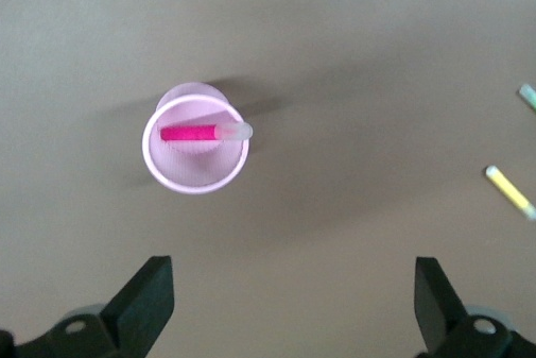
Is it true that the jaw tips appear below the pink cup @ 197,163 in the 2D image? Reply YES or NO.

YES.

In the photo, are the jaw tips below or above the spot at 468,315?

The jaw tips appear above the spot at 468,315 in the photo.

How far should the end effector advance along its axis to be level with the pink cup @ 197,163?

26.5 cm in the pointing direction.

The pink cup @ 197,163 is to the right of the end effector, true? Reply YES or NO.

NO.

